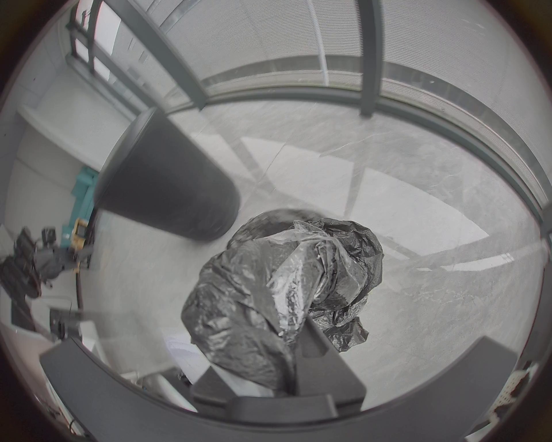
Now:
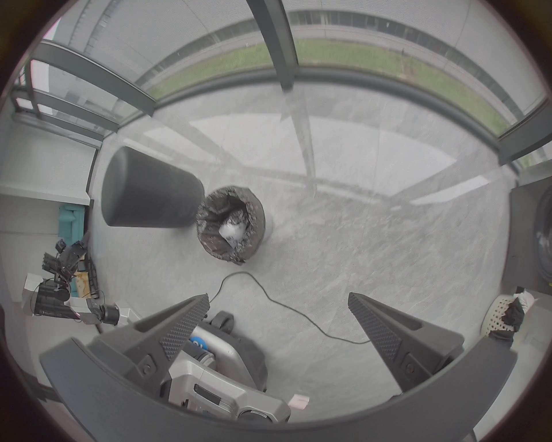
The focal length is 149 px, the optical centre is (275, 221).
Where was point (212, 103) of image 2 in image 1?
[273, 108]
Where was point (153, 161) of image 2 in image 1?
[189, 141]
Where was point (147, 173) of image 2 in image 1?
[174, 151]
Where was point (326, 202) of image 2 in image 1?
[403, 262]
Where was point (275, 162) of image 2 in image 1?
[347, 194]
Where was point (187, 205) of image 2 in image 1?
[213, 215]
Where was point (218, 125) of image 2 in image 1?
[277, 132]
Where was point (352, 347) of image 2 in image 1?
out of view
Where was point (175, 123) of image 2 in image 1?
[224, 119]
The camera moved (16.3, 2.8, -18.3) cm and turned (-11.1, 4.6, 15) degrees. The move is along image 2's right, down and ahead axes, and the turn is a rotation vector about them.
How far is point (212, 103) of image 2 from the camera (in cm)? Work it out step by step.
In image 1: (273, 108)
Lens distortion: too large to triangulate
Estimated depth ≈ 76.0 cm
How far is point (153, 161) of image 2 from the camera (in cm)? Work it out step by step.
In image 1: (189, 141)
Lens distortion: too large to triangulate
Estimated depth ≈ 47.7 cm
